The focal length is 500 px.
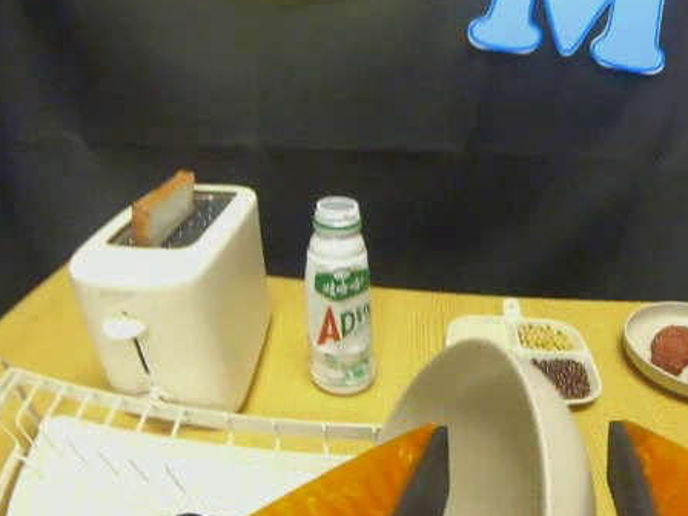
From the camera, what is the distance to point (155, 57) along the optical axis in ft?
2.093

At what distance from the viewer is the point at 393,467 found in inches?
4.68

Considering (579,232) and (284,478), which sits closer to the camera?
(284,478)

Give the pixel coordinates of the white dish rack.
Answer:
[8,429]

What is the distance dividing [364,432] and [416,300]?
314 mm

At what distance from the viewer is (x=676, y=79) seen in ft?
1.990

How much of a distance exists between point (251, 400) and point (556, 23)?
2.179 feet

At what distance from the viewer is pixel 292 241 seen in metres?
0.740

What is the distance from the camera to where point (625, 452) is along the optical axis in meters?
0.105

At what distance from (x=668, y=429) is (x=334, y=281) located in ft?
1.080

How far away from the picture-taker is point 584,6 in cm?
58.4

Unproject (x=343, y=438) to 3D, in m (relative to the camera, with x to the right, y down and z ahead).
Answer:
(-0.009, 0.135, 0.319)

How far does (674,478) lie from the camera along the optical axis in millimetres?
87

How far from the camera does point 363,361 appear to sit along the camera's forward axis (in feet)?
1.362

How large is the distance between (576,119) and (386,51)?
301 millimetres

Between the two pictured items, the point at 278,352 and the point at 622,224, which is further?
the point at 622,224

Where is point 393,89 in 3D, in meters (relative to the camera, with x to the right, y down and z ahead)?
(0.056, -0.259, 0.652)

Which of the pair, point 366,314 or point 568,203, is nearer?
point 366,314
